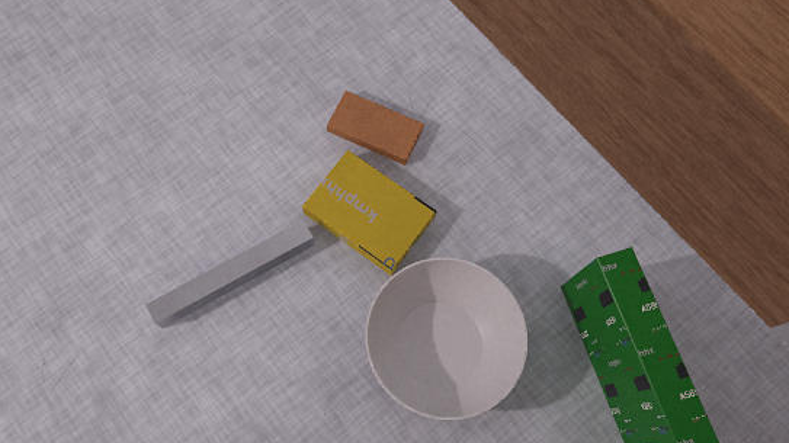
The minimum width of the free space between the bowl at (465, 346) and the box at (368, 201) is 1.5 centimetres.
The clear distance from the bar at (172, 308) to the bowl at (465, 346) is 7.0 centimetres.
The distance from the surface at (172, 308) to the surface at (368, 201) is 17.0 centimetres.
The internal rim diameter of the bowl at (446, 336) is 11.1 centimetres.
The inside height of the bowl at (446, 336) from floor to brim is 3.9 centimetres.
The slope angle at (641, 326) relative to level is 0 deg.
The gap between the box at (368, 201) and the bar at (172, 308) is 0.9 centimetres.
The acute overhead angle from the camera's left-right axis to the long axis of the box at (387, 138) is 25 deg.
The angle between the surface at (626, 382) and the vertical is 0 deg.
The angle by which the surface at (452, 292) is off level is 43 deg.
